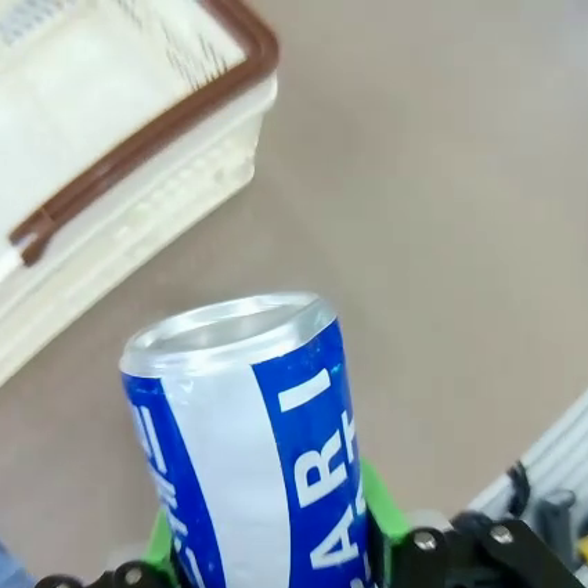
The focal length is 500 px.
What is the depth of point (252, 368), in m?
0.093
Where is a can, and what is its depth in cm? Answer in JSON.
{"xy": [237, 388], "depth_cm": 9.4}
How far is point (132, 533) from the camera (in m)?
0.417
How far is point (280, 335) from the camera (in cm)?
9.6
